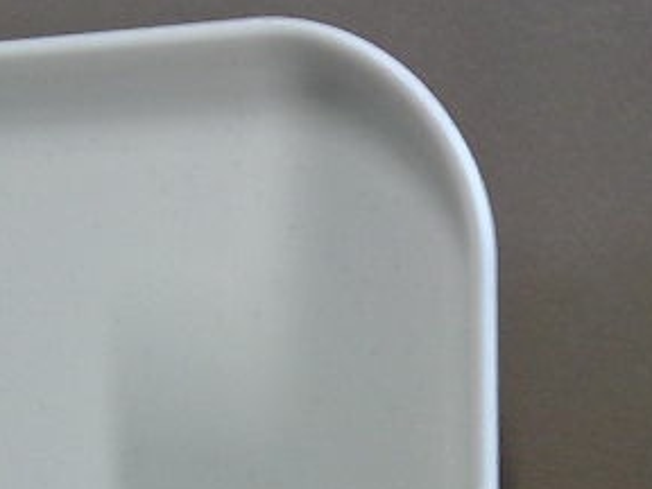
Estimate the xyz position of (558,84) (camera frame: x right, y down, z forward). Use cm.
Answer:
(5.2, -3.6, 23.4)

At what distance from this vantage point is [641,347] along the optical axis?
22.8 centimetres

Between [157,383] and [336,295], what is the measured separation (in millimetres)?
40

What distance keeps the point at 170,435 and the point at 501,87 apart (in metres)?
0.106

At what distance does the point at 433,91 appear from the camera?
0.240m

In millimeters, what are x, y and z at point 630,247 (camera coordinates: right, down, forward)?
(68, 1, 229)

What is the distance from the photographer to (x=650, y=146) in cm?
22.9

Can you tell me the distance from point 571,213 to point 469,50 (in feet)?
0.144

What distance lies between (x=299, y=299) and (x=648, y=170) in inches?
3.27

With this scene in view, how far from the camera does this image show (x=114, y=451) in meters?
0.208

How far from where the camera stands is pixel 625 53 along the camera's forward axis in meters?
0.231

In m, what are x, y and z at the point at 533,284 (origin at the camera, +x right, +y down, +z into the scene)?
(0.047, 0.009, 0.234)

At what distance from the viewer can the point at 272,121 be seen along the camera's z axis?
0.223 m

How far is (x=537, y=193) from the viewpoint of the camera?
0.234 metres

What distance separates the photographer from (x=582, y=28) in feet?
0.764

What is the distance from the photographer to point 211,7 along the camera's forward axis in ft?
0.833
